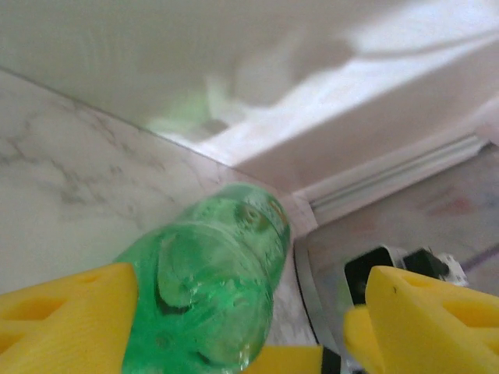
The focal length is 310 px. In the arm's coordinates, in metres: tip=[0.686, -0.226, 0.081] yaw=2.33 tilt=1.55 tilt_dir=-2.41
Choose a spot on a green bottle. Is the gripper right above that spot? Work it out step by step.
Green bottle: pixel (203, 294)
Where the gripper would land: (186, 305)
Gap right in the picture ≈ 0.002 m
Gap up in the picture ≈ 0.005 m
Picture right, in the arm's axes = (cos(yaw), sin(yaw)) = (cos(2.33), sin(2.33)) = (-0.688, 0.725)
Picture up, in the arm's axes = (-sin(yaw), cos(yaw)) = (-0.725, -0.688)
Move = gap right × picture right + gap up × picture up = 0.002 × (-0.688, 0.725) + 0.005 × (-0.725, -0.688) = (-0.005, -0.002) m
New position = tip + move = (0.686, -0.226) + (-0.005, -0.002) = (0.681, -0.228) m
Length of the move = √((-0.005)² + (-0.002)²) = 0.005 m
Lined up (within 0.02 m)? 0.005 < 0.02, so yes
